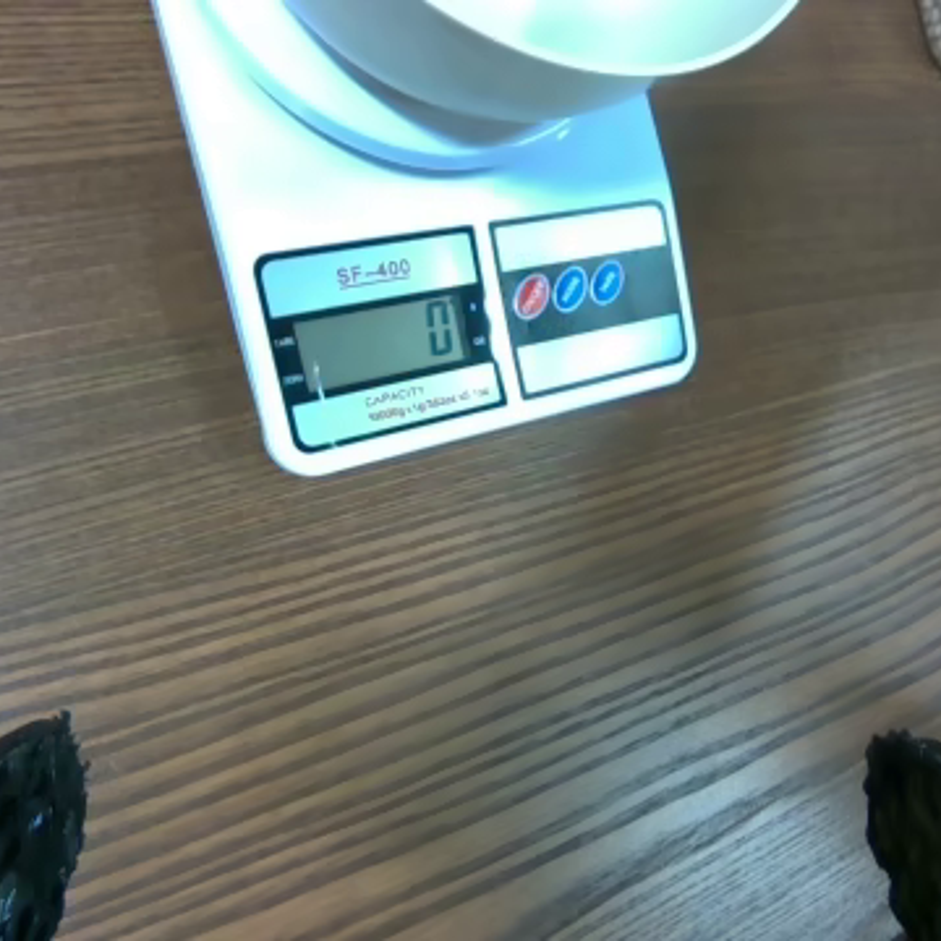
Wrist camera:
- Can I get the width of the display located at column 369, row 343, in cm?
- The estimated width of the display located at column 369, row 343 is 1.9 cm.
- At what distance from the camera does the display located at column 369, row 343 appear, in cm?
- The display located at column 369, row 343 is at a depth of 24.3 cm.
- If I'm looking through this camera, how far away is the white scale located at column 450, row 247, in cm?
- Relative to the camera, the white scale located at column 450, row 247 sits at a depth of 25.2 cm.
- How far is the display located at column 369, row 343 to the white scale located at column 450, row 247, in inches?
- distance from the display located at column 369, row 343 to the white scale located at column 450, row 247 is roughly 1.5 in
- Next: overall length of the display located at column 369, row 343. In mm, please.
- The actual length of the display located at column 369, row 343 is close to 50 mm.
